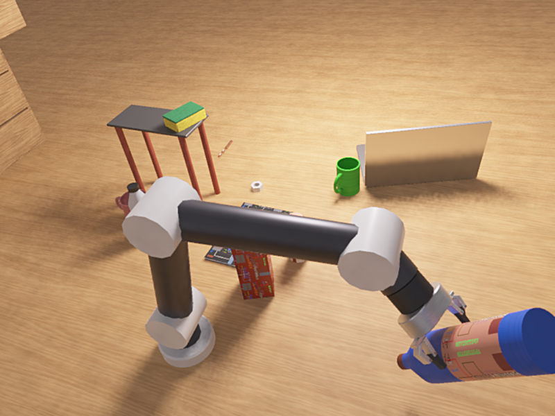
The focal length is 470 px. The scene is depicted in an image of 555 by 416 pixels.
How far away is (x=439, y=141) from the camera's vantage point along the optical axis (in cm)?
128.0

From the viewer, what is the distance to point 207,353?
1.029 metres

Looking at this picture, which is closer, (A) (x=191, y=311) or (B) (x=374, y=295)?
(A) (x=191, y=311)

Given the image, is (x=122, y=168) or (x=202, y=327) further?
(x=122, y=168)

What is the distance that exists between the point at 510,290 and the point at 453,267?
0.432 ft

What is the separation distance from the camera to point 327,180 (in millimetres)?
1464

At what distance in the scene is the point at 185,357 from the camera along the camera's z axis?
1.001 m

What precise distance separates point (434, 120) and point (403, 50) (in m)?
0.612

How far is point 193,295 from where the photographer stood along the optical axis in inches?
39.03

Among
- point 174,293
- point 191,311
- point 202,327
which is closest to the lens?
point 174,293

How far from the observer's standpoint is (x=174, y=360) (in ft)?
3.290

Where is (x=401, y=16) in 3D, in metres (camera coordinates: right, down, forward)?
(0.643, -0.996, 2.442)

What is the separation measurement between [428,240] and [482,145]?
1.029ft

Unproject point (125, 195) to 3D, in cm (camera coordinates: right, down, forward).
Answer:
(-45.4, -3.6, 140.8)

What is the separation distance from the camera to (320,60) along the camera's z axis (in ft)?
7.027

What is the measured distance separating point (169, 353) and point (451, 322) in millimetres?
617

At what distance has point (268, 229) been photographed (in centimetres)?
74.8
